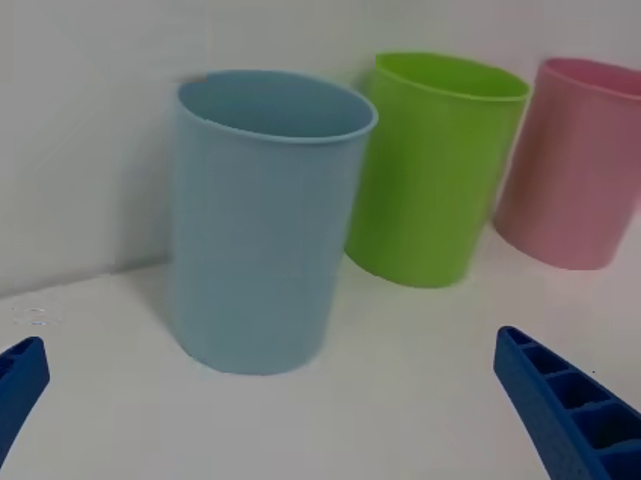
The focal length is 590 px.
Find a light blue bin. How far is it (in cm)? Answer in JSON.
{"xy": [260, 227], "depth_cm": 43.7}
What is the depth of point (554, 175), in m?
0.699
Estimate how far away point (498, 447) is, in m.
0.467
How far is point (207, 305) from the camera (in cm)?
48.3
